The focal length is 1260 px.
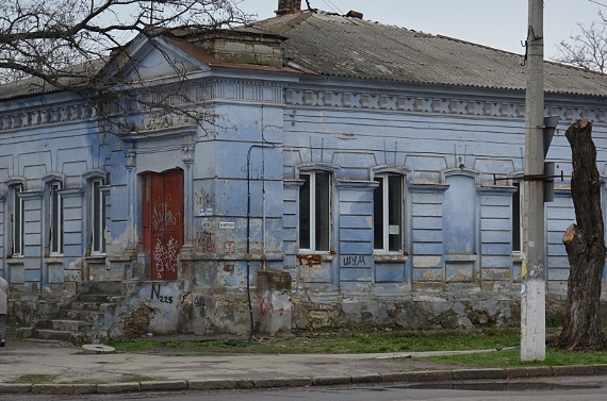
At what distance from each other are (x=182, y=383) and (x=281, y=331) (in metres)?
8.03

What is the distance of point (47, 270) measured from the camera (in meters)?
29.1

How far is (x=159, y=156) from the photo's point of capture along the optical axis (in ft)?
84.6

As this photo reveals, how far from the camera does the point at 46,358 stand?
2016 cm

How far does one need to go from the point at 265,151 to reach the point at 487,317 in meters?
6.53

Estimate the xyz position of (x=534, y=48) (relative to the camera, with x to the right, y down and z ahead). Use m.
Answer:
(3.51, -2.32, 19.17)

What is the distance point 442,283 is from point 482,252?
1296 millimetres

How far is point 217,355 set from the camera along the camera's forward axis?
21.0 m

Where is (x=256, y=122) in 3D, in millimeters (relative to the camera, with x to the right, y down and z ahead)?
(-927, -1521, 24645)

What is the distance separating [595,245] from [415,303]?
5.62m

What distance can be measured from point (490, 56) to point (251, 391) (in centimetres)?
1692

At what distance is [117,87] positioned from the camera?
87.1 ft

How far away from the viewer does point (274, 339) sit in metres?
24.0

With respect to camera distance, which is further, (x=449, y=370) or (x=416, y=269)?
(x=416, y=269)

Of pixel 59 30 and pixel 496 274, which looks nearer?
pixel 59 30

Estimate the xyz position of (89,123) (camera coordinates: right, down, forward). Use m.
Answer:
(-4.68, -1.68, 27.63)

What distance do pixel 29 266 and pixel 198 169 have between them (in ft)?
22.8

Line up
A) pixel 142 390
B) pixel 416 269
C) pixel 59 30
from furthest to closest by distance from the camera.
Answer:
pixel 416 269 > pixel 59 30 > pixel 142 390

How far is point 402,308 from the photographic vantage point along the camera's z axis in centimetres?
2647

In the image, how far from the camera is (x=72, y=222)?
28.3 meters

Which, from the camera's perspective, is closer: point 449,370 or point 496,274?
point 449,370

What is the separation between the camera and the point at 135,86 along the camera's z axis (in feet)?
85.9

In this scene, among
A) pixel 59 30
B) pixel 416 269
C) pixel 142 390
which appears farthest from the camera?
pixel 416 269
